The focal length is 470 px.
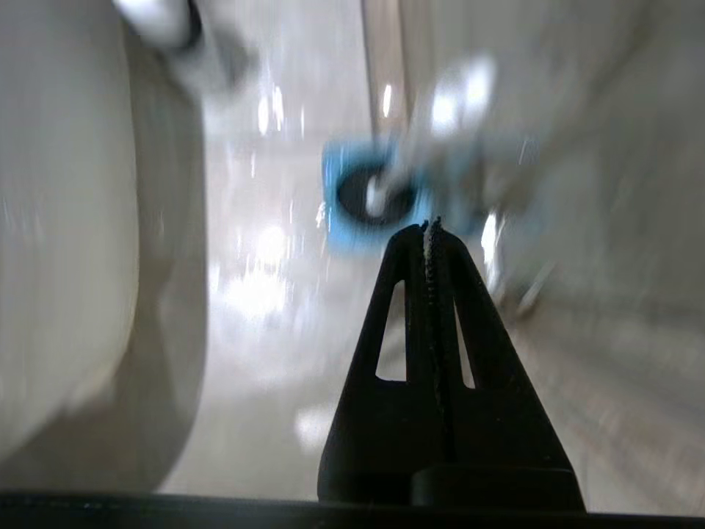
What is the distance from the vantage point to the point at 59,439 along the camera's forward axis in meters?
0.61

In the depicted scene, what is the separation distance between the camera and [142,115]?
61.8 cm

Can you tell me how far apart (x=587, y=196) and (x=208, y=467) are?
61.5cm

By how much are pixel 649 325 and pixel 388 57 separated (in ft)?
1.63

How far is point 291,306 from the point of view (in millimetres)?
625

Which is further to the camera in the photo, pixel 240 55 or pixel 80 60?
pixel 240 55

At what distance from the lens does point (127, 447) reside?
0.61 metres

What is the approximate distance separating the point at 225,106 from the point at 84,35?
0.17 meters

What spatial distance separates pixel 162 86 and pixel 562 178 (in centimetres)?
53.8

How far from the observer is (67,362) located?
493mm

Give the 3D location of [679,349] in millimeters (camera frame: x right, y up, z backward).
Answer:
(447, -116, -614)

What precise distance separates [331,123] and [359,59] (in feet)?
0.30

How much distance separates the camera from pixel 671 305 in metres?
0.62

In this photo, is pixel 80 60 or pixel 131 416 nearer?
pixel 80 60

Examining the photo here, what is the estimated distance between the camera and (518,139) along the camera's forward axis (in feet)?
2.02

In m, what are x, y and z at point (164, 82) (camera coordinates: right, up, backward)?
(-0.243, 0.235, -0.618)

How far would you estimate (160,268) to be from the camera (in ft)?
2.03

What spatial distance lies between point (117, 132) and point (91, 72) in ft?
0.26

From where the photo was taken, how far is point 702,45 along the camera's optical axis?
2.082ft

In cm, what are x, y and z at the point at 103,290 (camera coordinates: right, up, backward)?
(-27.9, -2.9, -54.1)
